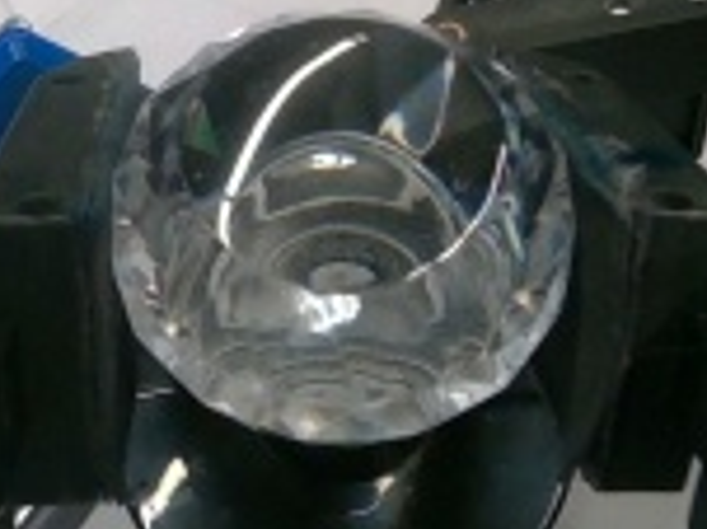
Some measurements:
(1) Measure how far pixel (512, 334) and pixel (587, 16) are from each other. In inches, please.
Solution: 2.8 inches.
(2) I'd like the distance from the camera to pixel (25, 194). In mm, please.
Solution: 81 millimetres.
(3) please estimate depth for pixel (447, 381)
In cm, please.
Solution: 8.5 centimetres.
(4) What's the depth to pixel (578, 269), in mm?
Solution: 93 millimetres.
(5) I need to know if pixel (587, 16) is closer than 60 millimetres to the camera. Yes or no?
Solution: No.
